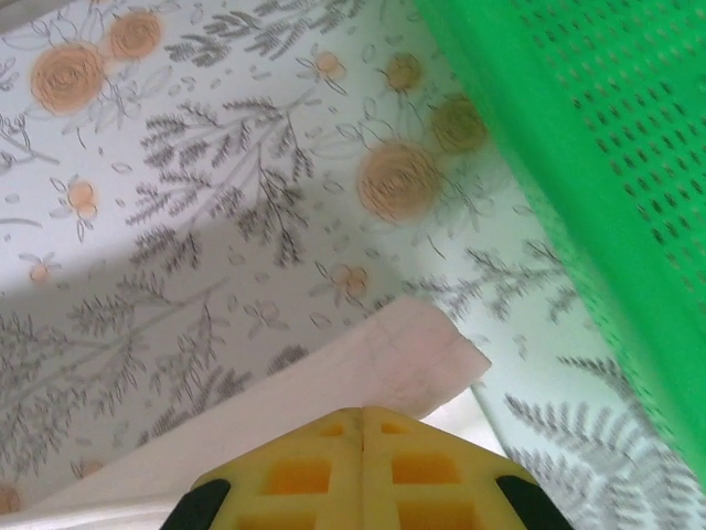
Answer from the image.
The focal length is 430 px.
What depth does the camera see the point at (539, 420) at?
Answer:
~185mm.
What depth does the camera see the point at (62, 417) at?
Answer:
~197mm.
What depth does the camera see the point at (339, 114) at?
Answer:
~211mm.
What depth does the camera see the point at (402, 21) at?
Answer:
~216mm.
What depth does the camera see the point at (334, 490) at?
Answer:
~61mm.
